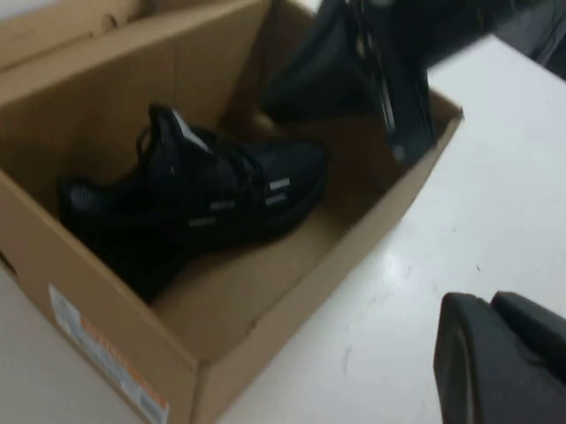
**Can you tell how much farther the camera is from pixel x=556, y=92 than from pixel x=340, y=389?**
~0.339 m.

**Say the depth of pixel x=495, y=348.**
~0.085 m.

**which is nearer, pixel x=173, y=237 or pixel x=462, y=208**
Pixel x=173, y=237.

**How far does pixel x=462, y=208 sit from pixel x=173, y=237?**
~0.312 m.

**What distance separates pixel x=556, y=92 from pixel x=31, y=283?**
~0.704 m.

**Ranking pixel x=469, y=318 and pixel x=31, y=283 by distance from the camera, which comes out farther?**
Pixel x=31, y=283.

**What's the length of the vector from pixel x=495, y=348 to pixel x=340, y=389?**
~0.339 m.

